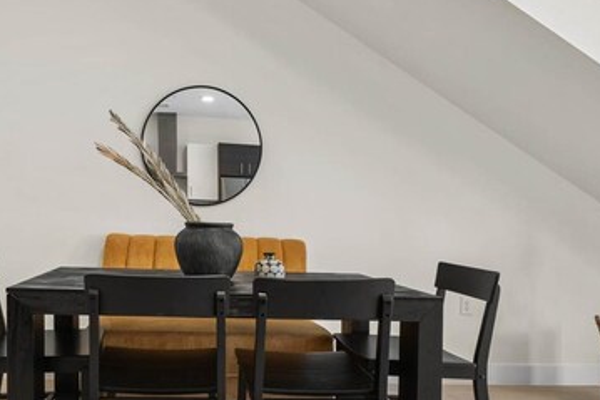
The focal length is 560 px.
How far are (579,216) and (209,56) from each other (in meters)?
2.54

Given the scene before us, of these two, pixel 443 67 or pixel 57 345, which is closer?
pixel 57 345

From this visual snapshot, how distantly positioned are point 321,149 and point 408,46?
784 millimetres

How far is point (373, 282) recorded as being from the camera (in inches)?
70.4

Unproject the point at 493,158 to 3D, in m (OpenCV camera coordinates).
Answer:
(1.19, -0.26, 3.79)

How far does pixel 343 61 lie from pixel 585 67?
1345mm

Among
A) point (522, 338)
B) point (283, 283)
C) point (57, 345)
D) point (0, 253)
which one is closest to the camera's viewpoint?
point (283, 283)

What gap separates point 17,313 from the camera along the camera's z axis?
178 cm

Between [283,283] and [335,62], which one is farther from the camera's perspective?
[335,62]

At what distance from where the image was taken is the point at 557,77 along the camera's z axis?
2.97 m

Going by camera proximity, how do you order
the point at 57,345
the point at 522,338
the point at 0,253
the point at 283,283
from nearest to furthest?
the point at 283,283
the point at 57,345
the point at 0,253
the point at 522,338

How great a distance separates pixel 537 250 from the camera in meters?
3.84

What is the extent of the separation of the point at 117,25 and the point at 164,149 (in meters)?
0.83

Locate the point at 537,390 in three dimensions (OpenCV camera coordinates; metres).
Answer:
(1.41, 1.15, 3.69)

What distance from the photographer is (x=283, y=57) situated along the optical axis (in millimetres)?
3583

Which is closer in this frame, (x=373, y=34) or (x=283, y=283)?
(x=283, y=283)

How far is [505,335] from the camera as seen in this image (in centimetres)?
380

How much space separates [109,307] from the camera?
1.63 metres

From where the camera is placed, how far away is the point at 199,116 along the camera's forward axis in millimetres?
3473

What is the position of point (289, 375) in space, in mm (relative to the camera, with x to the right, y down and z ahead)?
(-42, 610, 1970)

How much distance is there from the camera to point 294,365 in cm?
210

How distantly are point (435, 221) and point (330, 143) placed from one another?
83 centimetres

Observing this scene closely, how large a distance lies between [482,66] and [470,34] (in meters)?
0.24
